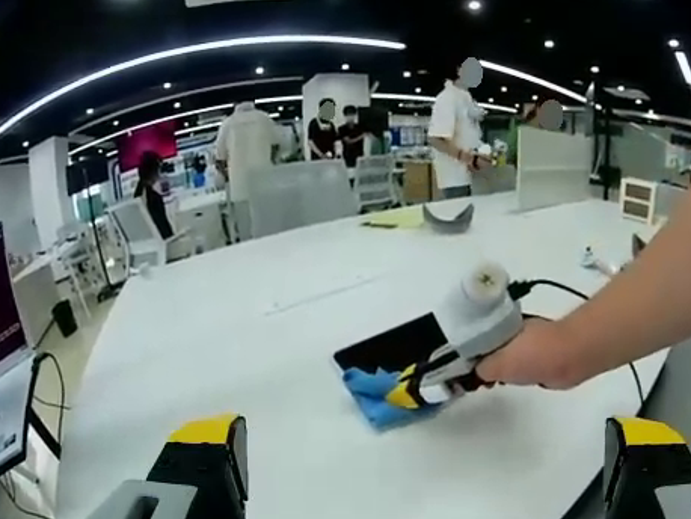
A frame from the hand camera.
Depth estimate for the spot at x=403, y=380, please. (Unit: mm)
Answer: It's roughly 348 mm from the lens.
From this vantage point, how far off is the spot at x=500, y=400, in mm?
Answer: Roughly 337 mm from the viewpoint.
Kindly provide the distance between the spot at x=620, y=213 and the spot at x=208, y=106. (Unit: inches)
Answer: About 275.4 in, straight-line.
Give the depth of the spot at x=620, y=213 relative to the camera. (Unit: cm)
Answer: Around 108.5 cm.
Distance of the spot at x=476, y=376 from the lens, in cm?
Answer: Around 27.4 cm.
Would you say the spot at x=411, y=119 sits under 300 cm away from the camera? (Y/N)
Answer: N
